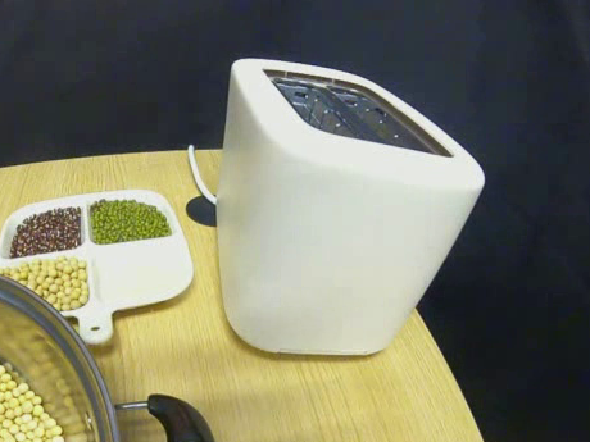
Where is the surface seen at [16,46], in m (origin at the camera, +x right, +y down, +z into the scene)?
(-0.306, -0.283, 0.420)

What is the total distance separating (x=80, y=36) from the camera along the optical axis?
1.471ft

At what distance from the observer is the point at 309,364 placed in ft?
0.877

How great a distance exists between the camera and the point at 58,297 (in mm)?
255

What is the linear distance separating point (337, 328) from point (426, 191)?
113 millimetres

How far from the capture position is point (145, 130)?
554 millimetres

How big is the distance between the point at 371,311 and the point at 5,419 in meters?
0.229

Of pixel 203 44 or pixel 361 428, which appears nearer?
pixel 361 428

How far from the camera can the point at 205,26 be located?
500 mm

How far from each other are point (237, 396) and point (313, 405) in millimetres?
48

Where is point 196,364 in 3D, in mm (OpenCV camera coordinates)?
(-59, 101, 245)

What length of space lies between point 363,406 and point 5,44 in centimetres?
58.0

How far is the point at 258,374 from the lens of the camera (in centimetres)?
25.0

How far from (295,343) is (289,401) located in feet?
0.137

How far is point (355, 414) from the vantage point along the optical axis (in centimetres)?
23.9

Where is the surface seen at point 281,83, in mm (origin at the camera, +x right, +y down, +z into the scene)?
(-1, -124, 327)

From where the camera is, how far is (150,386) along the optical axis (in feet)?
0.729

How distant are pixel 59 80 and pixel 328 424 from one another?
1.735 feet

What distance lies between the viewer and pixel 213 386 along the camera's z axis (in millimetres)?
233
